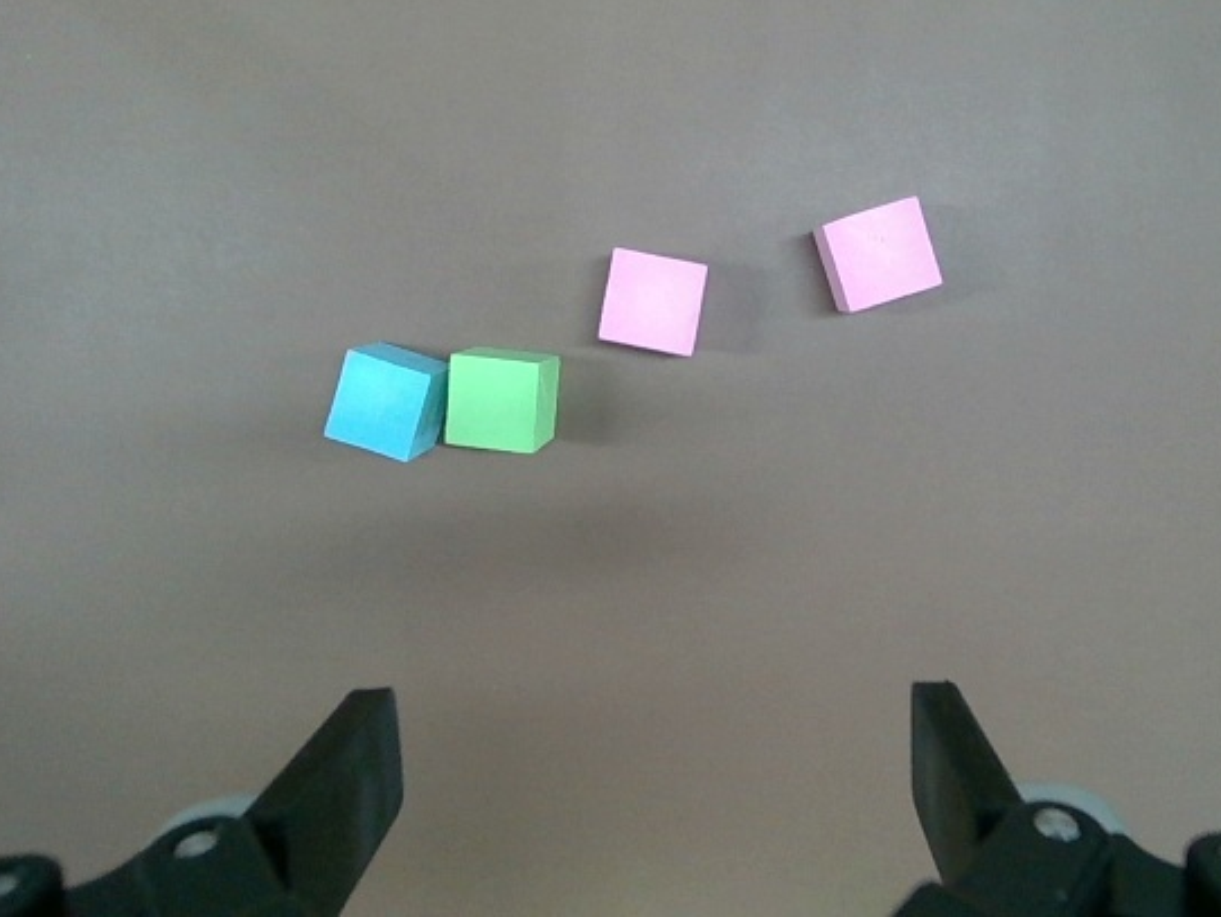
Input: If the blue block seen at <390, 397> were packed so it is in the same image column as the light pink block seen at <877, 251>, would that mean pushing it left?
Output: no
Input: After the light pink block seen at <877, 251> and the blue block seen at <390, 397> trade places, the light pink block seen at <877, 251> ends up on which side of where it started in the image, right or left?
Output: left
